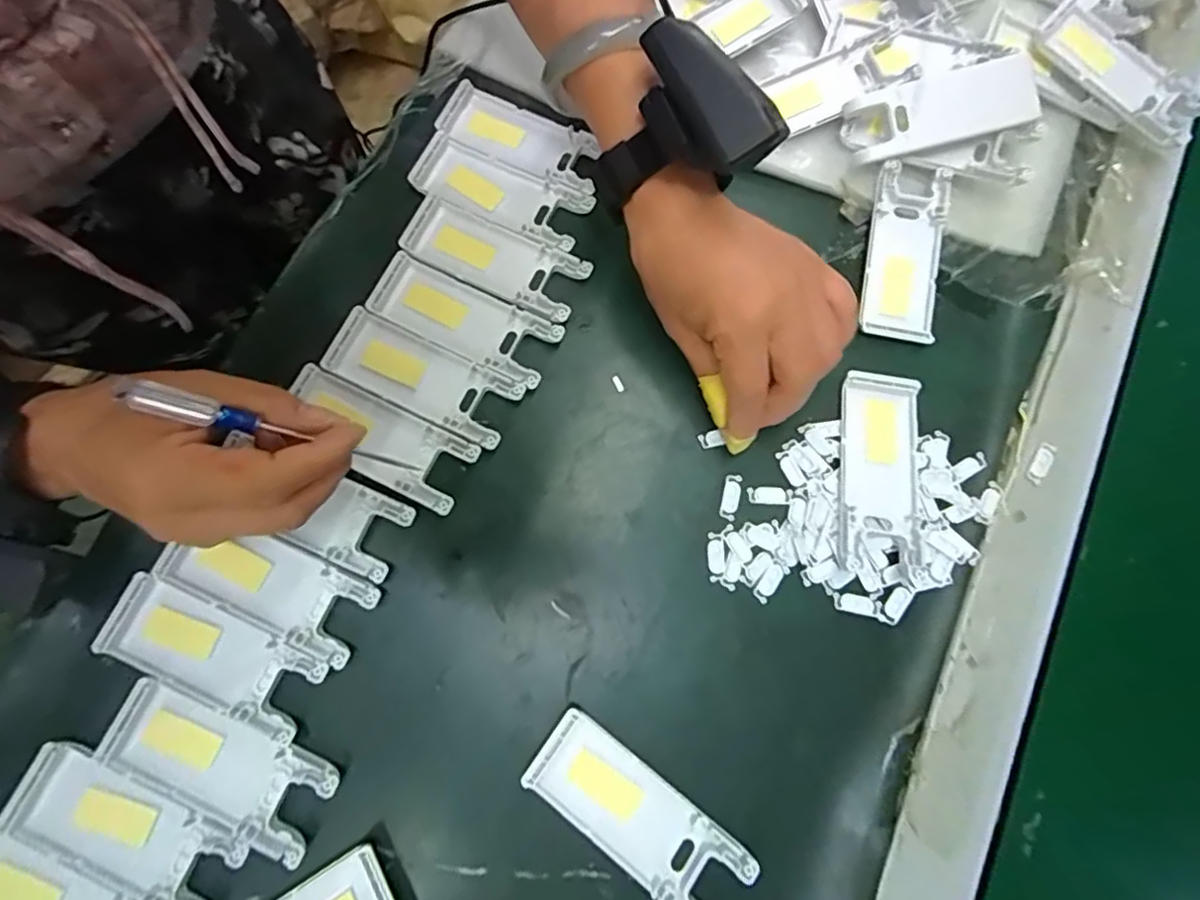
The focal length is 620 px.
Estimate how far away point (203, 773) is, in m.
0.278
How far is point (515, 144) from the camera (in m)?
0.372
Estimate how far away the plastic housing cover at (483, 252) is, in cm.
35.6
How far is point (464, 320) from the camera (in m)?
0.342
